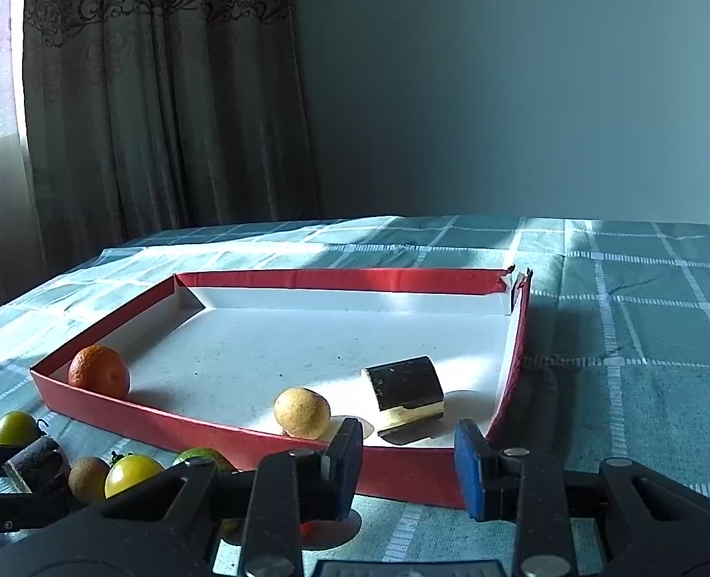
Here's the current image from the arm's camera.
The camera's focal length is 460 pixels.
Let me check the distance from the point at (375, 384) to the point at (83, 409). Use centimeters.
19

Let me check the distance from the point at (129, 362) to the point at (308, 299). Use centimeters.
16

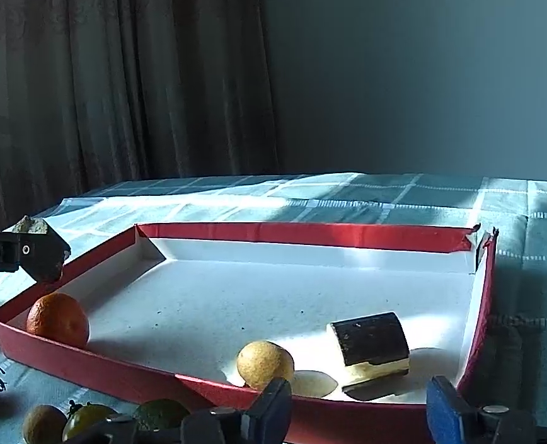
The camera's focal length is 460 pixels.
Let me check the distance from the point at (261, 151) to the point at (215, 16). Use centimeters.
45

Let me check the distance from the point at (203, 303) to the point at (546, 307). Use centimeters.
24

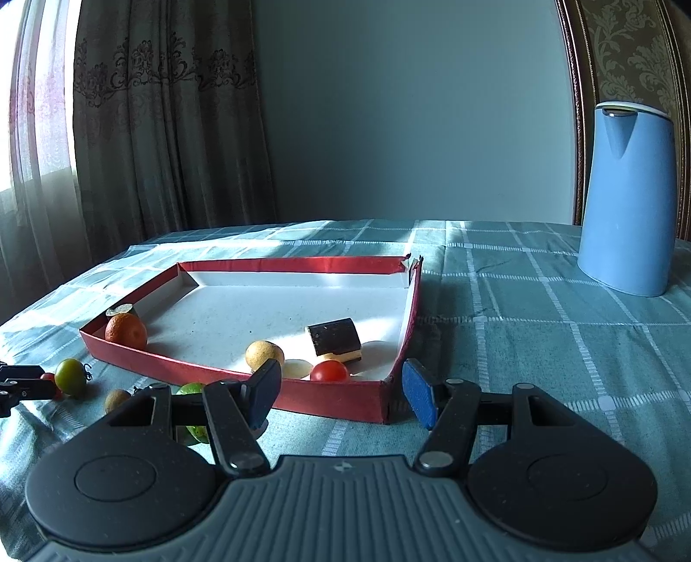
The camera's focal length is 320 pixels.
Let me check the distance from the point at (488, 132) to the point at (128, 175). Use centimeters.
119

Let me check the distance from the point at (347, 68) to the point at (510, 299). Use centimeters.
112

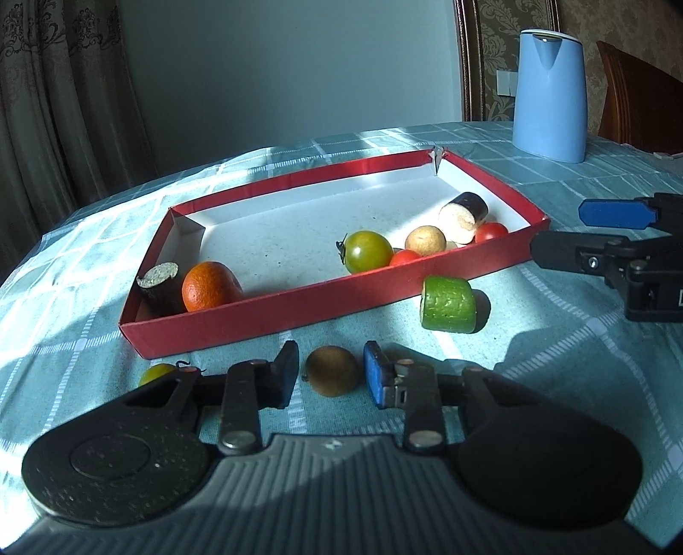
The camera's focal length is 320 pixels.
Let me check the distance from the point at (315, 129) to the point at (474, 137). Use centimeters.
70

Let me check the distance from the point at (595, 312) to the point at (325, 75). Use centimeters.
110

